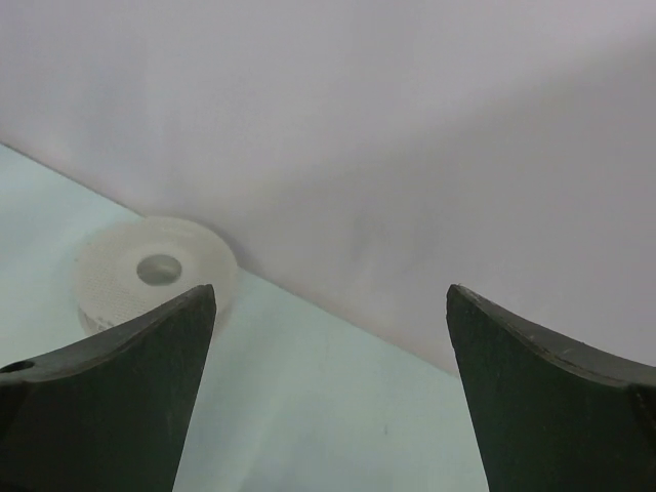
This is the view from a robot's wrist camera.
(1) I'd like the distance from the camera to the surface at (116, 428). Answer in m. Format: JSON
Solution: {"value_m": 0.083}
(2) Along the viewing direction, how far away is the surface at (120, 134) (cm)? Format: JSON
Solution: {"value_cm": 58.0}
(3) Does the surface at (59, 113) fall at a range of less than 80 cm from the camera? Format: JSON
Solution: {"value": true}
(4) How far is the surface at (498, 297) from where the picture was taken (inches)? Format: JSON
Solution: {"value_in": 20.4}
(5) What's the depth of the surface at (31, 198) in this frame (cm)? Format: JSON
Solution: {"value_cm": 61.7}
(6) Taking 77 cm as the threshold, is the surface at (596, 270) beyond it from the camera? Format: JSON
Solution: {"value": false}
